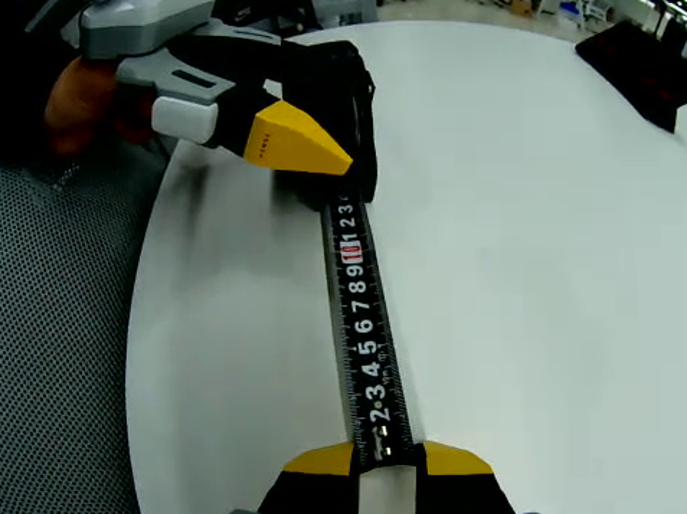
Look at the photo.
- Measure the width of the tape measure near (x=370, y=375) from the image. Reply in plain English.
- In reality, the tape measure near (x=370, y=375) is 0.023 m wide.
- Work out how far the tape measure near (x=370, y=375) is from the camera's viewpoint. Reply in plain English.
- Relative to the camera, the tape measure near (x=370, y=375) sits at a depth of 0.116 m.
